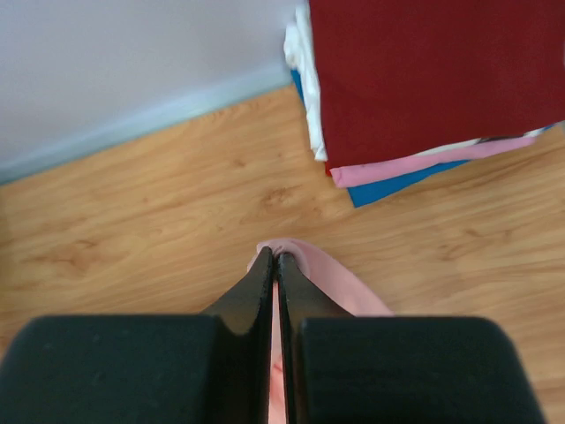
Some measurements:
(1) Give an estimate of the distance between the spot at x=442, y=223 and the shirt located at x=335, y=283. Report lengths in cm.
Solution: 15.1cm
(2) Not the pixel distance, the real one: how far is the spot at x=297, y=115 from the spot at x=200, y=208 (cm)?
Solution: 18.6cm
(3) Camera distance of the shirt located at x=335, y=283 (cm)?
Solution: 42.0cm
